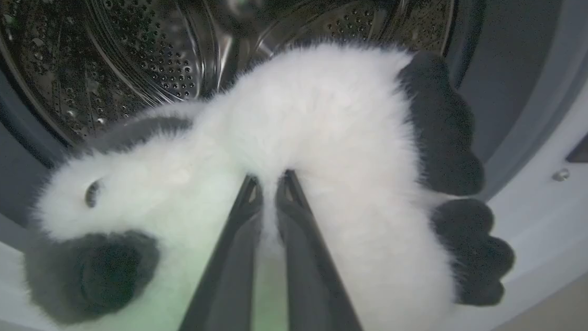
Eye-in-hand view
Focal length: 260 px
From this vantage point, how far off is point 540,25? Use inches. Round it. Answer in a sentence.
The depth of point 540,25 is 4 inches.

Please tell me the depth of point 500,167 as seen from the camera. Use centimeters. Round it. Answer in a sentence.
Point 500,167 lies at roughly 14 centimeters from the camera.

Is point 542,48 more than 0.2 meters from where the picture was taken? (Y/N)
N.

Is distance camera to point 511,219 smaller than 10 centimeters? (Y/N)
N.

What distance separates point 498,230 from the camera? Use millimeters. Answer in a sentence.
The depth of point 498,230 is 190 millimeters.

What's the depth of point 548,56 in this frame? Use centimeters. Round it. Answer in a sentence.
The distance between the lens and point 548,56 is 11 centimeters.

